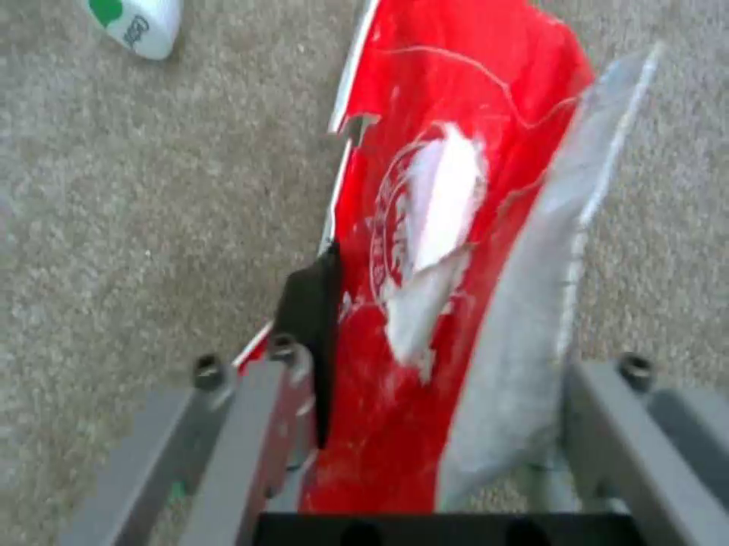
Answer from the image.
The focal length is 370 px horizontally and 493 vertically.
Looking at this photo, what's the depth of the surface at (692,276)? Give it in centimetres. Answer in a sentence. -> From where the picture was taken, the surface at (692,276) is about 16.3 centimetres away.
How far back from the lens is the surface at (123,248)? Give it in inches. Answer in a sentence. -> The distance between the lens and the surface at (123,248) is 5.9 inches.
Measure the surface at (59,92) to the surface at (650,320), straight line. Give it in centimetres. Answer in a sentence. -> The estimated distance from the surface at (650,320) to the surface at (59,92) is 27.1 centimetres.
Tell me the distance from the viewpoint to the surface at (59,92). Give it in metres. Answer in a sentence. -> The camera sees the surface at (59,92) at a depth of 0.163 metres.
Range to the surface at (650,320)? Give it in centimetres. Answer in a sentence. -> The surface at (650,320) lies at roughly 15.9 centimetres from the camera.
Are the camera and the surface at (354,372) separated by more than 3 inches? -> Yes
